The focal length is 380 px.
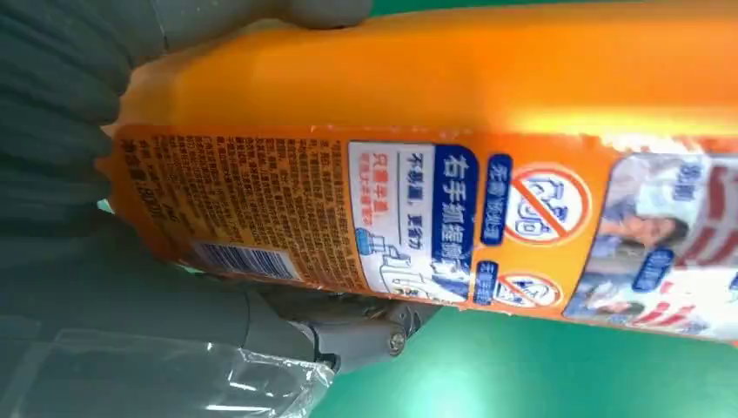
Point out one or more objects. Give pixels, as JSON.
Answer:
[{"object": "labelled bottle", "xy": [487, 174]}]

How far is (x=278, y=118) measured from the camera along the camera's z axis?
76 millimetres
